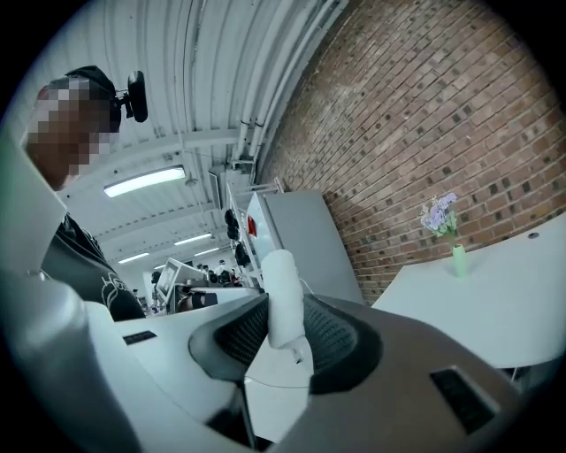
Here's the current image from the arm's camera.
As seen in the photo, which lies farther from the camera: the white cylinder at (283, 296) or the spot at pixel (269, 191)?
A) the spot at pixel (269, 191) B) the white cylinder at (283, 296)
A)
Say which is more distant from the camera: the spot at pixel (259, 153) or the spot at pixel (338, 288).
A) the spot at pixel (338, 288) B) the spot at pixel (259, 153)
B)
What's the distance from my viewpoint to the spot at pixel (264, 208)?
A) 2.8 ft B) 8.8 ft C) 5.0 ft
A)
Depth reading at the spot at pixel (179, 232)?
A) 2.6 ft B) 24.8 ft C) 11.7 ft D) 5.5 ft
C)
How much distance lies between the spot at pixel (216, 202) and the white cylinder at (283, 296), point to point?
A) 6.9 ft B) 4.5 ft C) 10.5 ft D) 16.0 ft
C)
How far off is the spot at pixel (287, 247) from whoever took this picture?
A) 2.7 ft B) 1.4 ft
A)
So how far is the spot at pixel (264, 208) from the spot at pixel (287, 247)?
A) 1.9 ft B) 1.0 ft C) 0.5 ft D) 3.6 ft
B)
How far away from the viewer does the spot at pixel (216, 202) sit?
A) 19.0 ft B) 9.3 ft C) 4.5 ft
B)
